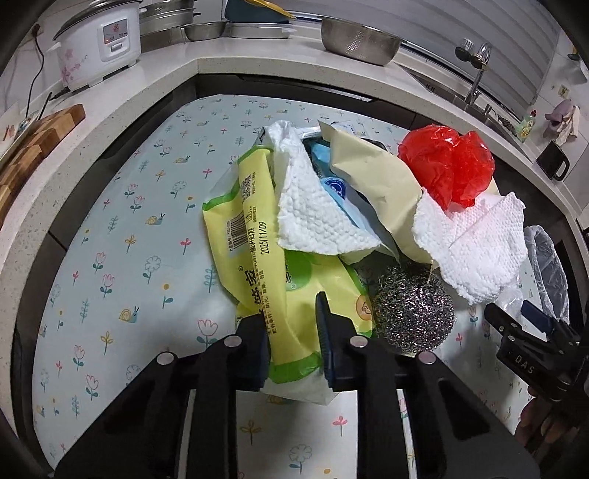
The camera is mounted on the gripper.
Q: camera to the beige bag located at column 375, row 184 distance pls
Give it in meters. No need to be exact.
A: about 0.15 metres
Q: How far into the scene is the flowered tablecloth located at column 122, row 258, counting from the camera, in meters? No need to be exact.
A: about 0.17 metres
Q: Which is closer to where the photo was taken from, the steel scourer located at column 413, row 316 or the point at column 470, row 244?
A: the steel scourer located at column 413, row 316
